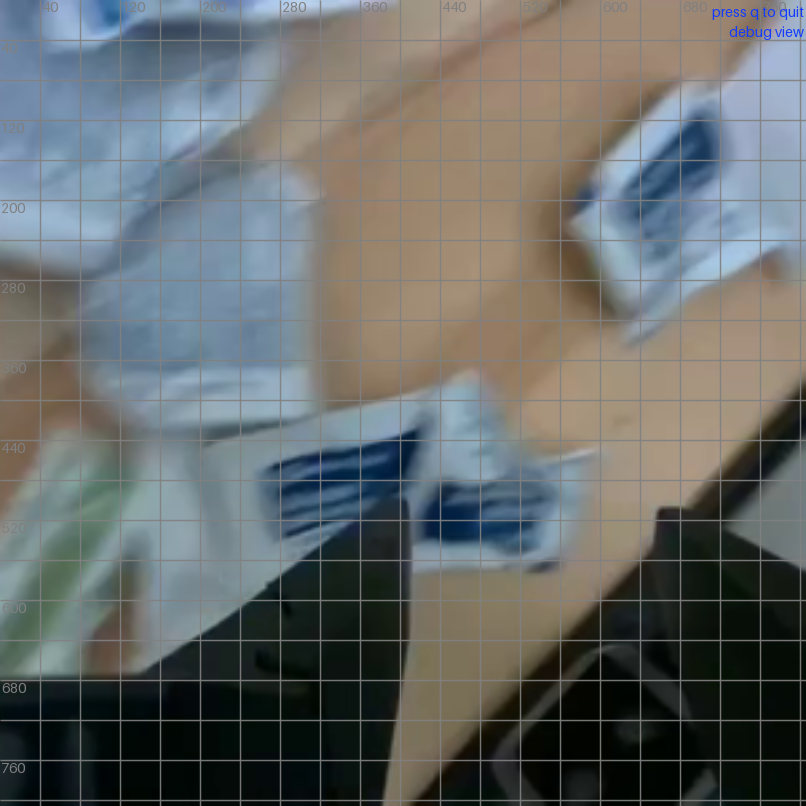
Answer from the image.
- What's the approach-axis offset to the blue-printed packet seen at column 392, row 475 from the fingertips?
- 36 millimeters.
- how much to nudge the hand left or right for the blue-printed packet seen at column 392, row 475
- Left 27 millimeters.
